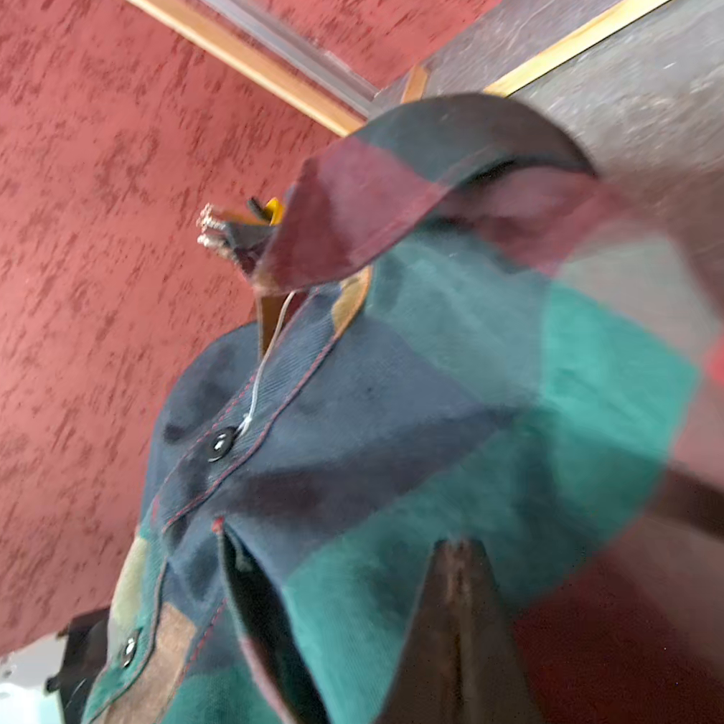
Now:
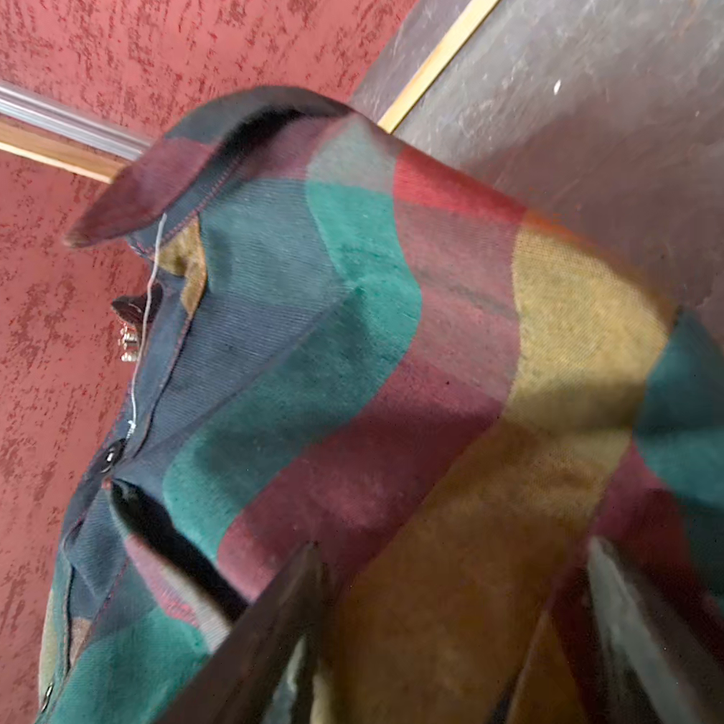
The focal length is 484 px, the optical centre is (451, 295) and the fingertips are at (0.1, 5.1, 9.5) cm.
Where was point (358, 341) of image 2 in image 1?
[538, 494]
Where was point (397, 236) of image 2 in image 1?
[682, 419]
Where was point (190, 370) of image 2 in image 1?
[321, 394]
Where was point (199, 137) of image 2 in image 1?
[414, 166]
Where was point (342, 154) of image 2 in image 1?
[629, 274]
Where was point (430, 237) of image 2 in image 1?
out of view
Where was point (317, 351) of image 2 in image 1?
[483, 488]
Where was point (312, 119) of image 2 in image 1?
[555, 173]
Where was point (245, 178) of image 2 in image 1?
[448, 218]
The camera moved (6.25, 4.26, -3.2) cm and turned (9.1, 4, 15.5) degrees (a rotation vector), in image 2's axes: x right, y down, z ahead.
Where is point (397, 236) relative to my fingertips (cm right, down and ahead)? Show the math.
In image 1: (682, 419)
Lens distortion: small
With the camera's turn undone = (682, 419) rotated by (-9.1, -4, -15.5) degrees = (686, 434)
Shift in x = 686 - 397 = 289 px
Pixels from centre = 686 - 451 = 235 px
Depth = (focal length * move right - pixels from centre * move ahead) / shift = (484 * 6.25 - 235 * (-3.2)) / 289 = (3025 - (-752)) / 289 = 3777 / 289 = 13.1 cm
Right of the camera = (x - centre x) * depth / focal length = (397 - 451) * 13.1 / 484 = -1.5 cm
Down from the camera = (y - centre y) * depth / focal length = (236 - 295) * 13.1 / 484 = -1.6 cm
Offset = (right, down, depth) - fingertips = (-1.5, -1.6, 13.1) - (0.1, 5.1, 9.5) = (-1.6, -6.7, 3.6) cm
Is that point where the fingertips would close? no
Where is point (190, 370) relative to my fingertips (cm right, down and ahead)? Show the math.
In image 1: (321, 394)
Lens distortion: small
With the camera's turn undone = (321, 394) rotated by (-9.1, -4, -15.5) degrees = (321, 519)
Shift in y = 519 - 370 = 149 px
Pixels from centre = 519 - 295 = 224 px
Depth = (focal length * move down - pixels from centre * move ahead) / shift = (484 * 4.26 - 224 * (-3.2)) / 149 = (2061.84 - (-716.8)) / 149 = 2778.64 / 149 = 18.6 cm
Right of the camera ~ -10.0 cm
Down from the camera ~ 2.7 cm
Offset = (right, down, depth) - fingertips = (-10.0, 2.7, 18.6) - (0.1, 5.1, 9.5) = (-10.1, -2.4, 9.1) cm
Is that point where the fingertips would close? no
